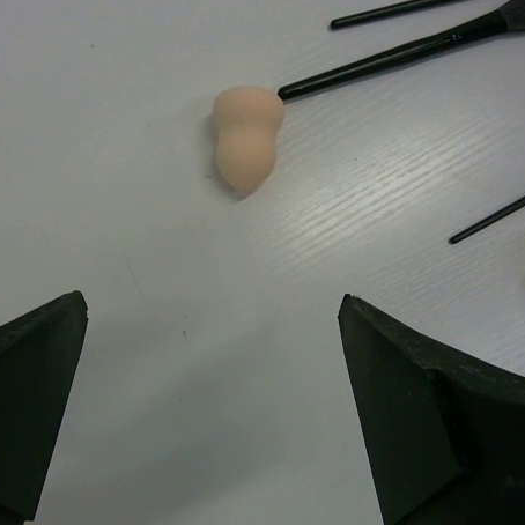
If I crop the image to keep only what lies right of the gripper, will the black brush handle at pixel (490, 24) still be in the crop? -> yes
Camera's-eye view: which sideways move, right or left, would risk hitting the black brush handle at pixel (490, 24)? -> right
